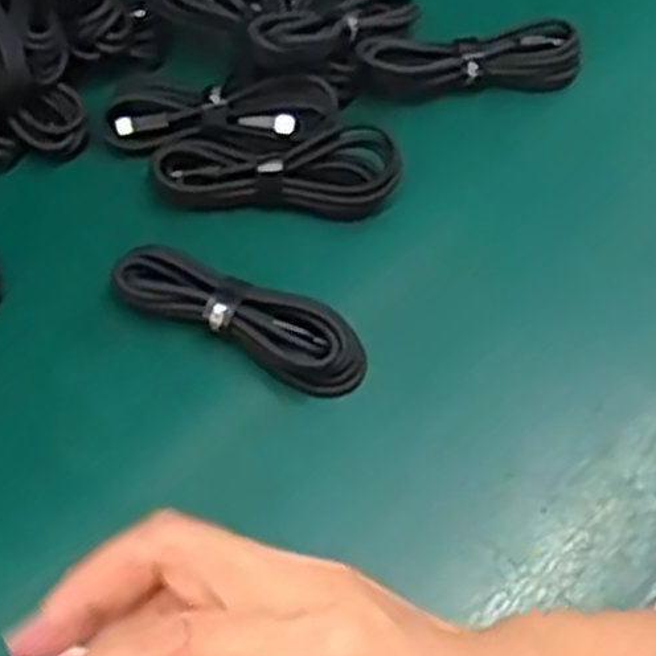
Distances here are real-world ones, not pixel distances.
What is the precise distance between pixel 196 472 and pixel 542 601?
0.143 m

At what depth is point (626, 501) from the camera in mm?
435

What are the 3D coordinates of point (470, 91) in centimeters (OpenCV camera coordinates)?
(7.0, -11.6, 51.7)

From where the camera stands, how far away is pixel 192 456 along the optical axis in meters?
0.434

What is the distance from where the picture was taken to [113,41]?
510 millimetres

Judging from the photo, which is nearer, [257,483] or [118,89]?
[257,483]

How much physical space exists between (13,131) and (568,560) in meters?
0.312

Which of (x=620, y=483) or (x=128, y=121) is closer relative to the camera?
(x=620, y=483)

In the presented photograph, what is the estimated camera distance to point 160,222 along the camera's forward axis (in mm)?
481

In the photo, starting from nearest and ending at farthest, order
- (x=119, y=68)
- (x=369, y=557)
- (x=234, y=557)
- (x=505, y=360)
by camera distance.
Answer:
(x=234, y=557) → (x=369, y=557) → (x=505, y=360) → (x=119, y=68)

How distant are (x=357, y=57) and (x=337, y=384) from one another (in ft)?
0.533

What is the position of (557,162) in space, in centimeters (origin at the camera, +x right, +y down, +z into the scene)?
(11.1, -8.0, 51.3)

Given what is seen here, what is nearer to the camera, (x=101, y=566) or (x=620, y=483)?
(x=101, y=566)

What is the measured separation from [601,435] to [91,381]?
0.213 meters

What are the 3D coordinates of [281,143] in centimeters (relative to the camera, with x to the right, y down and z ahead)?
(-2.2, -8.7, 49.7)

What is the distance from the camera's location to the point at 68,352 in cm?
45.3

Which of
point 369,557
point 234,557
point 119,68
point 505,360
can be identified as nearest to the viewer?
point 234,557

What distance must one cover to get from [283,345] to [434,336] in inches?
2.69

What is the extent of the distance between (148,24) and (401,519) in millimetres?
282

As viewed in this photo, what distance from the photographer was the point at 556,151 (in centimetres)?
51.4

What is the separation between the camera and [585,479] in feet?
1.437

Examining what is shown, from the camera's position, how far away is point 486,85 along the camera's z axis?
519 mm

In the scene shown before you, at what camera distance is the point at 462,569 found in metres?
0.418
